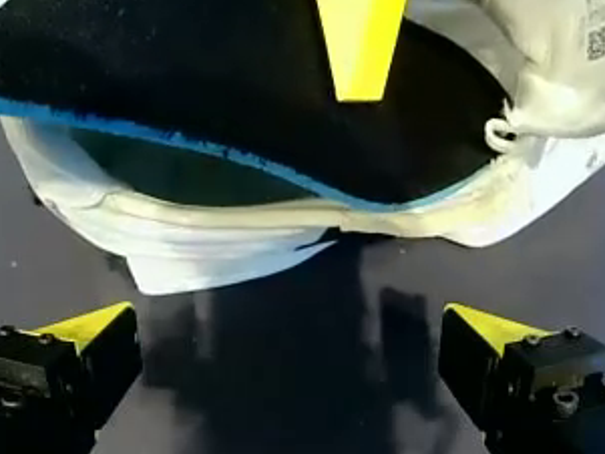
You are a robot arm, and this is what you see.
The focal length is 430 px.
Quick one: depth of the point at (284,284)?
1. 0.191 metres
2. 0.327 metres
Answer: 1
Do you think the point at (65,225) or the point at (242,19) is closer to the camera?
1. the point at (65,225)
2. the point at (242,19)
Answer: 2
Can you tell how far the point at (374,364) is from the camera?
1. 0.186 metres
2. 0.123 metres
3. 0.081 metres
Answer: 1
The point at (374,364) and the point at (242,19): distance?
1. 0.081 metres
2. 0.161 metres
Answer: 2
